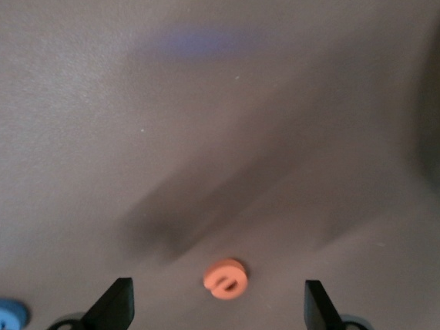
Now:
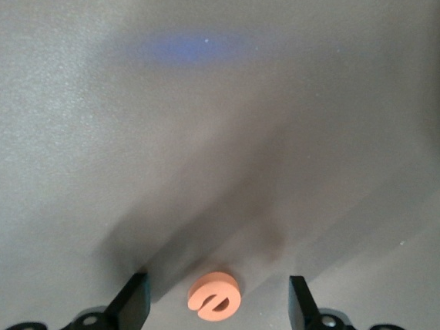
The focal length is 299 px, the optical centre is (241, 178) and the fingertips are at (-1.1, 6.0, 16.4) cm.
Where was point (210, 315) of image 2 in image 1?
[222, 294]
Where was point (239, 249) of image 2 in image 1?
[247, 240]
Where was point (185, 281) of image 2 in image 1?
[202, 264]
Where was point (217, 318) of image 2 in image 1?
[227, 297]
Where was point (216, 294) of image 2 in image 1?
[227, 277]
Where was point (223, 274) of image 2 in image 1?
[232, 260]
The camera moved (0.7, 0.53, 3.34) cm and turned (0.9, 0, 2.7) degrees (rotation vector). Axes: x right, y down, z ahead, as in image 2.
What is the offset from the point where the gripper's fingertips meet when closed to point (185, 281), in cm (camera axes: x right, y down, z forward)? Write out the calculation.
In image 1: (202, 264)
Lens distortion: small
With the camera's turn undone = (202, 264) rotated by (-0.9, 0, -2.7) degrees = (206, 271)
Disparity in x = 206 - 185 = 21 px
Pixels from centre = 206 - 241 = -35 px
Depth = (focal length * move right - pixels from centre * move ahead) / disparity = (299 * 0.7 - (-35) * 3.34) / 21 = (209.3 - (-116.9)) / 21 = 326.2 / 21 = 15.5 cm
Right of the camera = (x - centre x) * depth / focal length = (185 - 241) * 15.5 / 299 = -2.9 cm
Down from the camera = (y - centre y) * depth / focal length = (281 - 178) * 15.5 / 299 = 5.3 cm
From the fingertips = (right, down, depth) - fingertips = (-2.9, 5.3, 15.5) - (-1.1, 6.0, 16.4) = (-1.8, -0.7, -0.9) cm
Between the fingers? yes
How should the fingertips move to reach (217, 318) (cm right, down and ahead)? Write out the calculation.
In image 1: (227, 297)
Lens distortion: small
With the camera's turn undone = (227, 297) rotated by (-0.9, 0, -2.7) degrees = (233, 303)
Disparity in x = 233 - 217 = 16 px
Pixels from centre = 233 - 241 = -8 px
Depth = (focal length * move right - pixels from centre * move ahead) / disparity = (299 * 0.7 - (-8) * 3.34) / 16 = (209.3 - (-26.72)) / 16 = 236.02 / 16 = 14.8 cm
Right of the camera = (x - centre x) * depth / focal length = (217 - 241) * 14.8 / 299 = -1.2 cm
Down from the camera = (y - centre y) * depth / focal length = (318 - 178) * 14.8 / 299 = 6.9 cm
From the fingertips = (right, down, depth) - fingertips = (-1.2, 6.9, 14.8) - (-1.1, 6.0, 16.4) = (-0.1, 0.9, -1.6) cm
Between the fingers? yes
